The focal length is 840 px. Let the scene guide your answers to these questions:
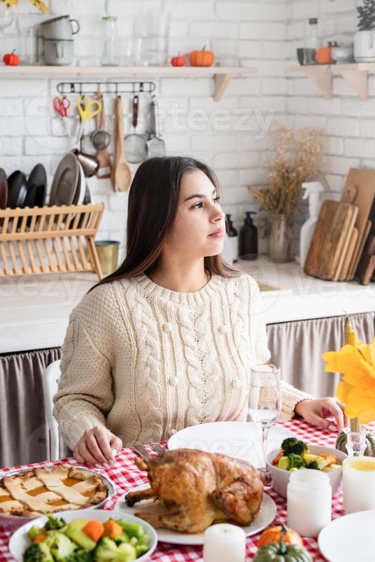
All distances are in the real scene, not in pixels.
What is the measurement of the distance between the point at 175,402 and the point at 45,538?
0.72 metres

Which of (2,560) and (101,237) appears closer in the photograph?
(2,560)

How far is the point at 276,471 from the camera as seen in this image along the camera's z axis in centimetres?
141

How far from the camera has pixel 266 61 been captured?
3623 mm

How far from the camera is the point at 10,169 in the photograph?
3200 mm

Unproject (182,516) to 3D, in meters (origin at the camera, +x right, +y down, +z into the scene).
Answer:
(-0.01, 0.35, 1.25)

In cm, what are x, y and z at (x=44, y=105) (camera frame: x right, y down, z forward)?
(-55, -67, 323)

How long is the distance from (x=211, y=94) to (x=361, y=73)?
0.68 metres

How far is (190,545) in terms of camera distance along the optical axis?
4.11 ft

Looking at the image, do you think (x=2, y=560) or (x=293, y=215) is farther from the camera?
(x=293, y=215)

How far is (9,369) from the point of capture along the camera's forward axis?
2.63 meters

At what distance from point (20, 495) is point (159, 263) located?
770 millimetres

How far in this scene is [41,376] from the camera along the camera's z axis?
2.67 metres

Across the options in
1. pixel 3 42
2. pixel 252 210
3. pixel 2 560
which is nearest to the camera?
pixel 2 560

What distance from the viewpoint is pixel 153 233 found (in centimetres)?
193

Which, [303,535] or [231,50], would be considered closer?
[303,535]

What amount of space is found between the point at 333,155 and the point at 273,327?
0.85 metres

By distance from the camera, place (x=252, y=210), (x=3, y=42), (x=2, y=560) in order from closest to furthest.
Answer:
(x=2, y=560)
(x=3, y=42)
(x=252, y=210)

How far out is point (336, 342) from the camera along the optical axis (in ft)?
10.2

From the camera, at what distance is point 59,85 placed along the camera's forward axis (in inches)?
128

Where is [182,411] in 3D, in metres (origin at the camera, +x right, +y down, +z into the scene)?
(-0.01, 0.29, 1.86)

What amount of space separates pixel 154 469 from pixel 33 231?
188cm

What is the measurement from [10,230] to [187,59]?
1026mm
